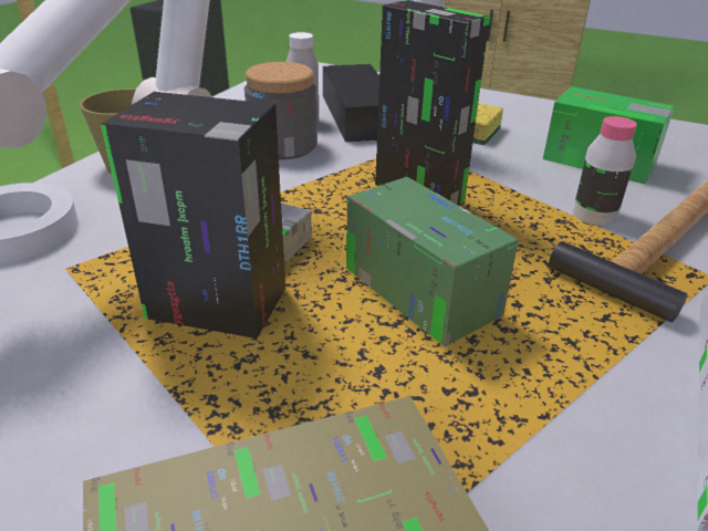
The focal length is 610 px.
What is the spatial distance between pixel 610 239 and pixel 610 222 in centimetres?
3.1

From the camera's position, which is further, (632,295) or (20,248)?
(20,248)

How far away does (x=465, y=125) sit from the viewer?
59.8 cm

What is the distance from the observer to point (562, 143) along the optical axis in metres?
0.740

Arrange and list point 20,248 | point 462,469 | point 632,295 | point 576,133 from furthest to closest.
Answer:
point 576,133 > point 20,248 > point 632,295 > point 462,469

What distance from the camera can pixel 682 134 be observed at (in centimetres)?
84.1

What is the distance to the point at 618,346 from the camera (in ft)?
1.552

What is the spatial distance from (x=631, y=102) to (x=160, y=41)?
1.744 feet

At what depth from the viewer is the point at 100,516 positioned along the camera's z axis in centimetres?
32.0

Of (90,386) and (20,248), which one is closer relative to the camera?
(90,386)

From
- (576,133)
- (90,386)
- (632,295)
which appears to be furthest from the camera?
(576,133)

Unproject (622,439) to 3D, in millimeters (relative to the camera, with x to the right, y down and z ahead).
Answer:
(175, 114, 399)

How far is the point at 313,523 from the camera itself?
31.9 cm

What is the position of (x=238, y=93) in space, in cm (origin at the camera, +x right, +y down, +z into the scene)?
(-18.0, -26.8, 94.9)

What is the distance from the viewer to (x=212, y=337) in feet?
1.553

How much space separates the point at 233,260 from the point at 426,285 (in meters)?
0.144

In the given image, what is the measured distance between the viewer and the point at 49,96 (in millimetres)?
2183

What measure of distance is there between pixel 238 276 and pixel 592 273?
30.0cm

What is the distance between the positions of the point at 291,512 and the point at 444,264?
0.199 metres

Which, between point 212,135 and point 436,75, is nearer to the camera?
point 212,135

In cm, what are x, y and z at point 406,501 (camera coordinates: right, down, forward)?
(2.8, 12.8, 33.1)

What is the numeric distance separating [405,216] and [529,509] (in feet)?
0.759

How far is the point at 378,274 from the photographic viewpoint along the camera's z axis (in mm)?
512
